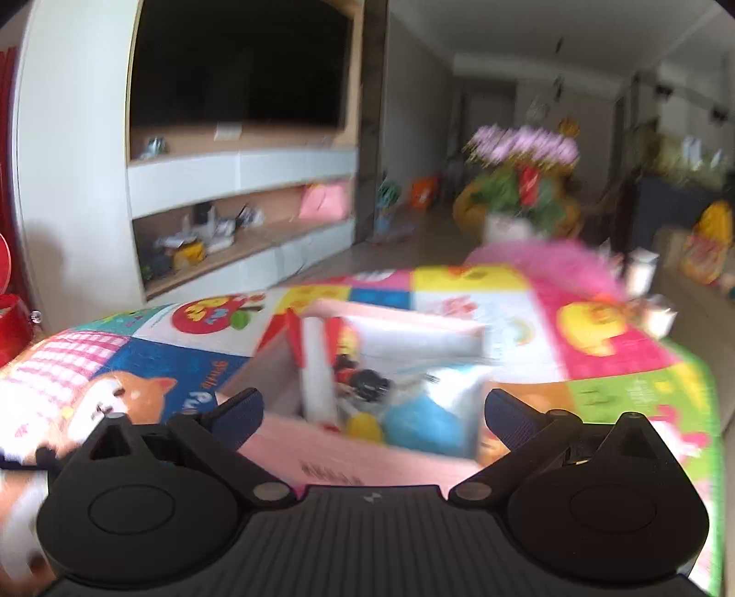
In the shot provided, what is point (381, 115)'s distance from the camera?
2.505 meters

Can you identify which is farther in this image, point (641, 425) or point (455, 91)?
point (455, 91)

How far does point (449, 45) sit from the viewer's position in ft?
12.890

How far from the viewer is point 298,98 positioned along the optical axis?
69.53 inches

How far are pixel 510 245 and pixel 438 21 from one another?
4242 mm

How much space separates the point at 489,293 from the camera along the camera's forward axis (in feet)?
1.784

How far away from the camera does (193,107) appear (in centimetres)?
119.1

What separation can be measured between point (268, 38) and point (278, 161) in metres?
0.754

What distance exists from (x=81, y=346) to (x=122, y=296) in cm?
85.5

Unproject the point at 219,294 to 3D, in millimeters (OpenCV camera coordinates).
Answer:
(-735, -68, 1525)

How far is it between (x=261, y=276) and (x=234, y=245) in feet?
0.741

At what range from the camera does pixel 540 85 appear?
4.081 m

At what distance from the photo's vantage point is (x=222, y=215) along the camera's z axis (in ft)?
5.899

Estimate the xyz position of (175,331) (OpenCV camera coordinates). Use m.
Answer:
(-0.285, 0.032, 0.434)

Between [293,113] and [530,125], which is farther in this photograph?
[530,125]

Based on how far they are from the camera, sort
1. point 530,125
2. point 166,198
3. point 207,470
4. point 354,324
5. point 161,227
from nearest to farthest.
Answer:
point 207,470 → point 354,324 → point 166,198 → point 161,227 → point 530,125

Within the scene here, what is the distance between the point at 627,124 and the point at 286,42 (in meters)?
4.411

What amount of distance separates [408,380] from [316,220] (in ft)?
7.078

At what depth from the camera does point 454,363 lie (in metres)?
0.287

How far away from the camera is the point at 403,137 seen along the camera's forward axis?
364.0cm

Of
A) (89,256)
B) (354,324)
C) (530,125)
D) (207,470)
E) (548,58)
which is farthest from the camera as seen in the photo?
(530,125)

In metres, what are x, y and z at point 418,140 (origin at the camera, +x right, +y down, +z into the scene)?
(0.589, -2.201, 4.070)

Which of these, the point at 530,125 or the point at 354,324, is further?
the point at 530,125
